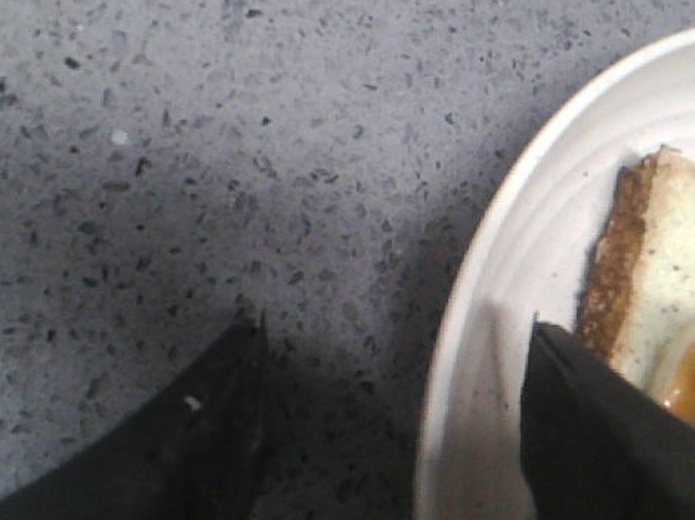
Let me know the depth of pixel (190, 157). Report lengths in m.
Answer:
That's 0.129 metres.
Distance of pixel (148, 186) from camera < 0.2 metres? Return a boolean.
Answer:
true
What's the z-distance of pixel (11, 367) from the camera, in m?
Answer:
0.116 metres.
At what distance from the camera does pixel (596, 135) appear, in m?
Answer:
Close to 0.143 metres.
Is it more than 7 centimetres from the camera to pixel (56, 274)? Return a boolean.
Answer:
true
